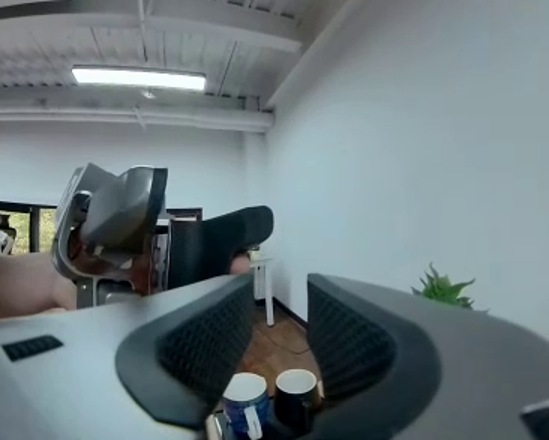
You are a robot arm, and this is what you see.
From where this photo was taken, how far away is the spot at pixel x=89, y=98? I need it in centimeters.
217.4cm.
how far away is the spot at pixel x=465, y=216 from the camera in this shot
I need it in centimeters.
87.5cm.
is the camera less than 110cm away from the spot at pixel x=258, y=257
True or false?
False.
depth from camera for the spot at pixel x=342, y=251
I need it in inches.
71.1in.
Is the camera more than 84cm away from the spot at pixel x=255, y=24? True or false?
True.
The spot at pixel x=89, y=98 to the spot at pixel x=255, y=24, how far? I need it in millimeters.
2432mm.
